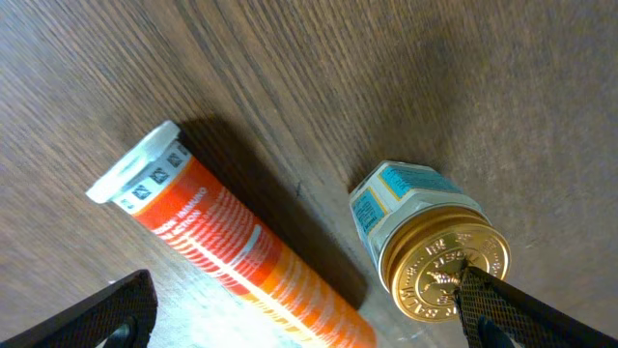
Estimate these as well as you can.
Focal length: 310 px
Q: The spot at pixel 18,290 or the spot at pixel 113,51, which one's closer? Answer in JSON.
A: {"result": "spot at pixel 113,51"}
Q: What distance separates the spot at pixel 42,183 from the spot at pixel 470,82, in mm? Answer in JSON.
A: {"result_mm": 174}
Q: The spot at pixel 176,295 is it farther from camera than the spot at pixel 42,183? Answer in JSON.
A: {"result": true}
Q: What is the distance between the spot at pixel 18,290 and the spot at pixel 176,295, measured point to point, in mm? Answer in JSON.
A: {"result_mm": 66}
